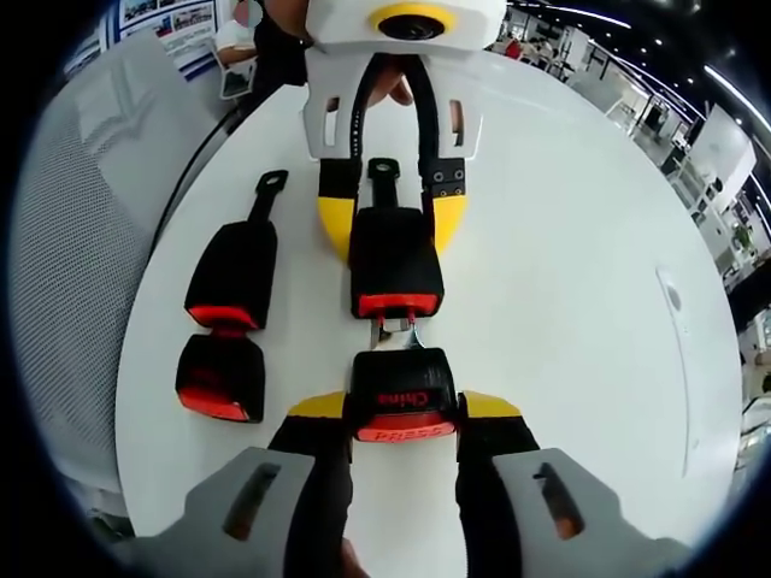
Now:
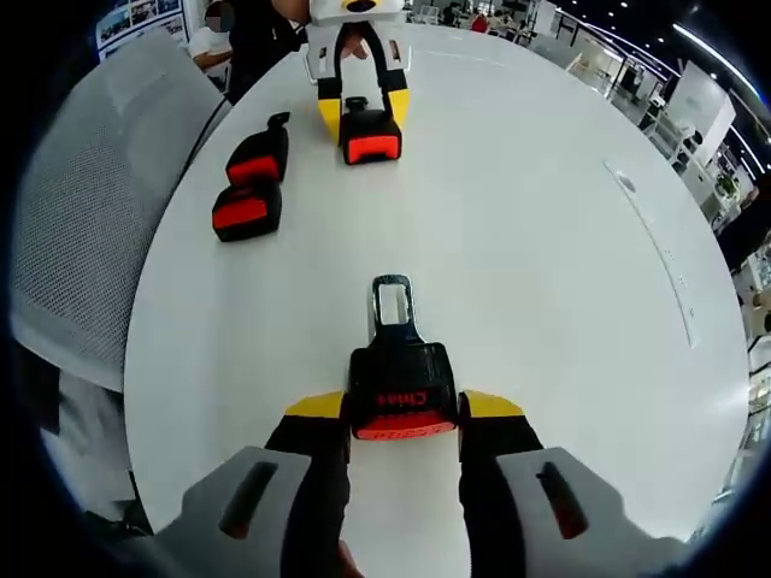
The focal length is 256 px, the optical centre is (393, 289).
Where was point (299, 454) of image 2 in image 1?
on the gripper
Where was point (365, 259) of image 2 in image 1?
[375, 478]
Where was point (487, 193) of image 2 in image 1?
[541, 364]
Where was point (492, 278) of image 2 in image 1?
hidden
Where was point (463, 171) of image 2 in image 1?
[518, 325]
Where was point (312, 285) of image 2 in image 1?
hidden
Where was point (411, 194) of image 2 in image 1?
hidden
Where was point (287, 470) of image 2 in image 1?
on the gripper
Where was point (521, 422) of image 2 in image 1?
on the gripper
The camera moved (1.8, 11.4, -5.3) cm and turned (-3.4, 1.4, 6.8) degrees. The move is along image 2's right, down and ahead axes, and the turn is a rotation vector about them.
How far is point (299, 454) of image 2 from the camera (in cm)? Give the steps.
Same point in image 1: it moves with the camera, so can't triangulate
Estimated depth ≈ 6.0 cm
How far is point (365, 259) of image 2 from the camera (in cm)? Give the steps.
Same point in image 1: (375, 478)
Lens distortion: too large to triangulate
Estimated depth ≈ 16.6 cm
